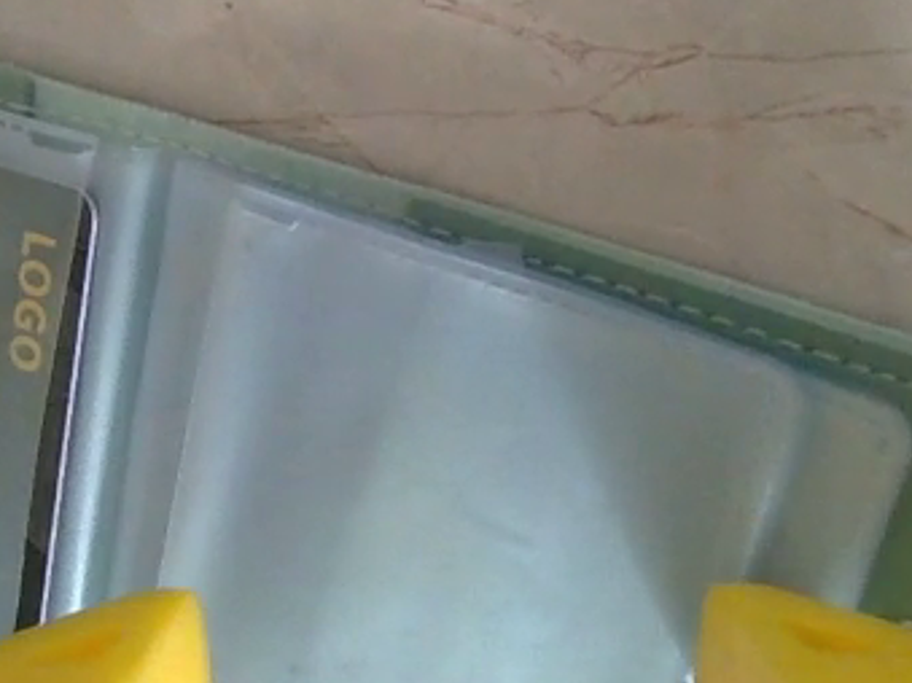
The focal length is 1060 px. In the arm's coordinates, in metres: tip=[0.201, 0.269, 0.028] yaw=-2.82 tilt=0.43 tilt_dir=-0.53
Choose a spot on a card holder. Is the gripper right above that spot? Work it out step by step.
Card holder: pixel (472, 377)
Spot straight below the gripper: (492, 568)
Gap right in the image: about -0.002 m
Gap up in the image: about 0.020 m
Image right, in the arm's axes = (cos(yaw), sin(yaw)) = (cos(-2.82), sin(-2.82)) = (-0.949, -0.316)
Image up, in the arm's axes = (-sin(yaw), cos(yaw)) = (0.316, -0.949)
Move = gap right * image right + gap up * image up = -0.002 * (-0.949, -0.316) + 0.020 * (0.316, -0.949) = (0.008, -0.018) m
New position = tip + move = (0.201, 0.269) + (0.008, -0.018) = (0.209, 0.251) m
Length of the move = sqrt(0.008^2 + (-0.018)^2) = 0.01970 m
Lined up (within 0.02 m)? 0.01970 < 0.02, so yes
